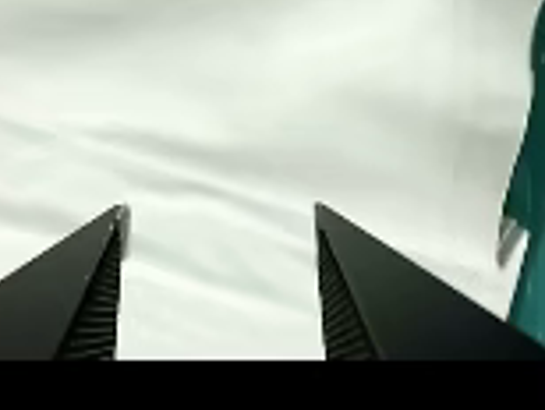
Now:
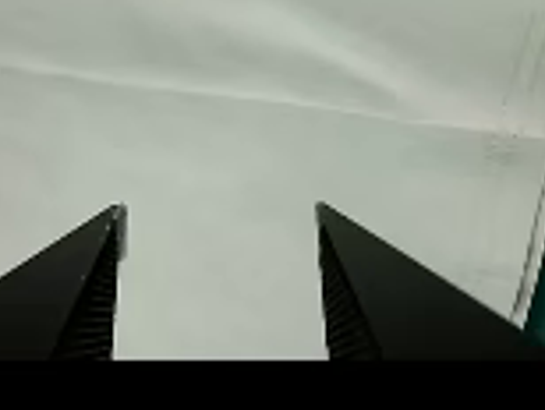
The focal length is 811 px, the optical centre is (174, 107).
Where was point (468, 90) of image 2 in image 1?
[432, 223]
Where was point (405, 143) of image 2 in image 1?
hidden
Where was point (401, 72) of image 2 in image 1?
[363, 202]
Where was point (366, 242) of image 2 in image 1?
on the gripper
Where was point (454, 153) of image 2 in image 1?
hidden
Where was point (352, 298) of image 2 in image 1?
on the gripper
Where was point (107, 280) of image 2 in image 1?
on the gripper
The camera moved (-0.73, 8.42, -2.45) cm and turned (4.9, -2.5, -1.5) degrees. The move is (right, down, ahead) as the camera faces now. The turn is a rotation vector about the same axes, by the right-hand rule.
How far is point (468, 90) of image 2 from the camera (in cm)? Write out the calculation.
Same point in image 1: (432, 223)
Lens distortion: small
Without the rotation = (432, 223) rotated by (-4.9, 2.5, 1.5) degrees = (472, 305)
Shift in y = 305 - 90 = 215 px
Pixels from centre = 305 - 107 = 198 px
Depth = (focal length × move down - pixels from centre × move ahead) / shift = (811 × 8.42 - 198 × (-2.45)) / 215 = (6828.62 - (-485.1)) / 215 = 7313.72 / 215 = 34.0 cm
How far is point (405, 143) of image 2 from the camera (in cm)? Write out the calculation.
Same point in image 1: hidden, so can't triangulate
Depth by eye ≈ 35.4 cm
